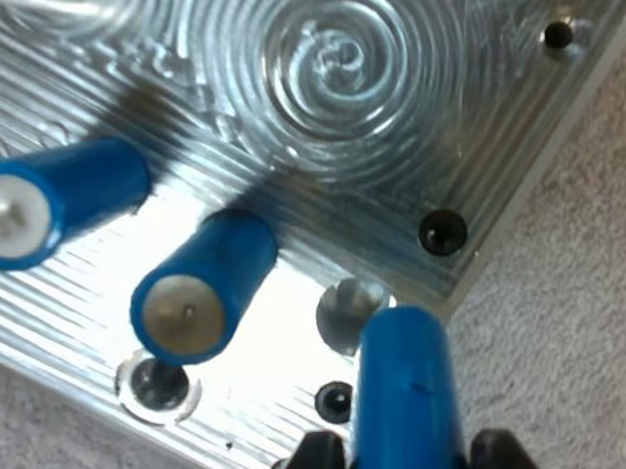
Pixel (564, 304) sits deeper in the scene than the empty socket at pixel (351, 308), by five centimetres.
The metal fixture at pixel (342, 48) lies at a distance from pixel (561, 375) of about thirteen centimetres.
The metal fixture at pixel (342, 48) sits seventeen centimetres from the camera.
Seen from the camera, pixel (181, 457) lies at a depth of nineteen centimetres.
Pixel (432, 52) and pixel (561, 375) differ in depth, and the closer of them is pixel (432, 52).
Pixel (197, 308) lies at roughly thirteen centimetres from the camera.
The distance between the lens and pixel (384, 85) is seventeen centimetres.
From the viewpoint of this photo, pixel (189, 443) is nineteen centimetres away.
